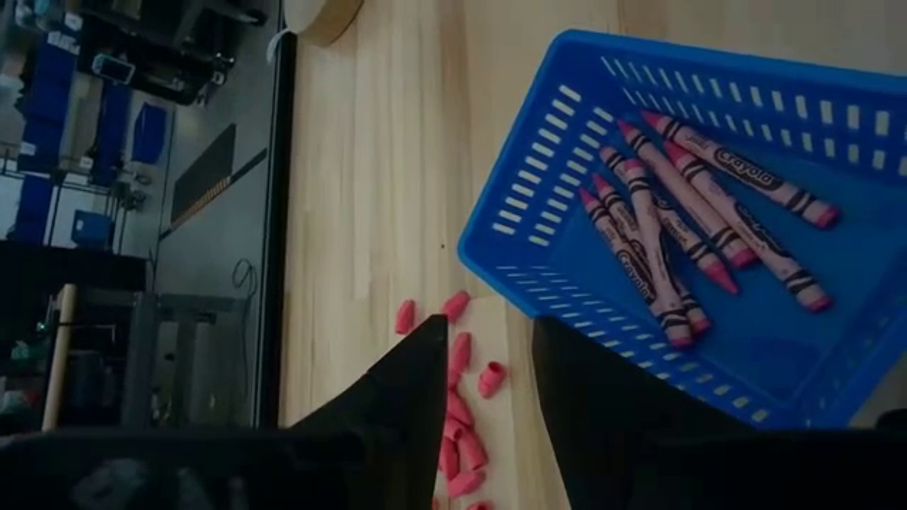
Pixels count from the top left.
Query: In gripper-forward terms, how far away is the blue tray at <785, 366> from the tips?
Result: 48 mm.
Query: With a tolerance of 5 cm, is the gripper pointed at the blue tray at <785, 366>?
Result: No.
